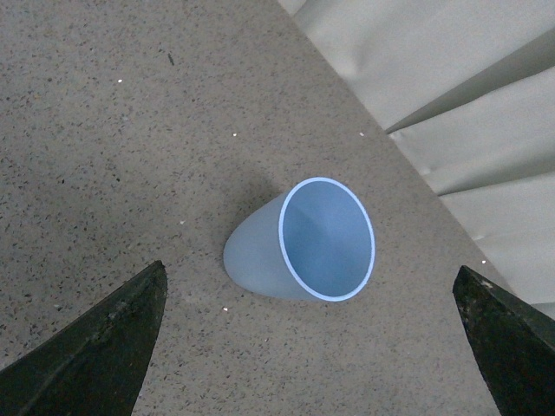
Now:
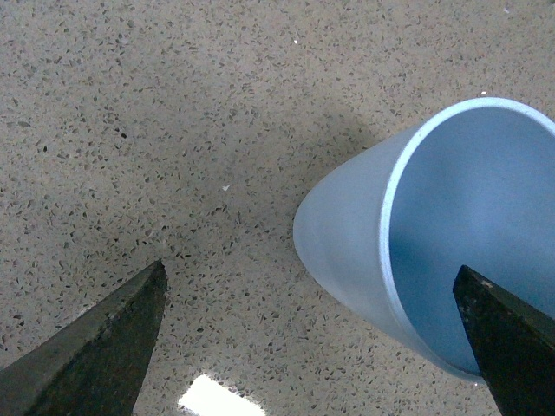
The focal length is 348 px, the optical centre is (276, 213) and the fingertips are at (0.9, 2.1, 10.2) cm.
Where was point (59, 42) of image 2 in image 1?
[81, 113]
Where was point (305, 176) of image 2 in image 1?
[234, 220]
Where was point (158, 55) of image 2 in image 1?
[146, 130]
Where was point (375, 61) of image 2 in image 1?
[282, 153]
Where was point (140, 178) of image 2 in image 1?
[126, 208]
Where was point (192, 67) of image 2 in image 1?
[167, 141]
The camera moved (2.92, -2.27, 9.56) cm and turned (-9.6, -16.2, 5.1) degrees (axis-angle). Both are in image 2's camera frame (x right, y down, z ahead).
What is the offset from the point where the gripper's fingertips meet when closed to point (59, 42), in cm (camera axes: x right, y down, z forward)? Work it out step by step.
Same point in image 1: (81, 113)
Lens distortion: small
With the camera's turn undone = (81, 113) rotated by (9.6, 16.2, -5.1) degrees = (178, 74)
Parallax in x = 178 - 59 = 119 px
Pixels from centre = 178 - 276 = -98 px
Depth = (focal length * move right - pixels from centre * move ahead) / parallax = (348 * 2.92 - (-98) * 9.56) / 119 = (1016.16 - (-936.88)) / 119 = 1953.04 / 119 = 16.4 cm
Right of the camera ≈ -10.4 cm
Down from the camera ≈ -8.2 cm
From the fingertips = (right, down, depth) - fingertips = (-10.4, -8.2, 16.4) - (0.9, 2.1, 10.2) = (-11.3, -10.3, 6.2) cm
Would closing now pinch that exact spot? no
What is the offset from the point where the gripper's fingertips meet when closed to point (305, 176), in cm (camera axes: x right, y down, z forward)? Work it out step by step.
Same point in image 1: (234, 220)
Lens distortion: small
With the camera's turn undone = (234, 220) rotated by (9.6, 16.2, -5.1) degrees = (331, 160)
Parallax in x = 331 - 305 = 26 px
Pixels from centre = 331 - 276 = 55 px
Depth = (focal length * move right - pixels from centre * move ahead) / parallax = (348 * 2.92 - 55 * 9.56) / 26 = (1016.16 - 525.8) / 26 = 490.36 / 26 = 18.9 cm
Right of the camera = (x - centre x) * depth / focal length = (305 - 276) * 18.9 / 348 = 1.6 cm
Down from the camera = (y - centre y) * depth / focal length = (176 - 213) * 18.9 / 348 = -2.0 cm
From the fingertips = (right, down, depth) - fingertips = (1.6, -2.0, 18.9) - (0.9, 2.1, 10.2) = (0.7, -4.1, 8.7) cm
Would closing now pinch that exact spot? no
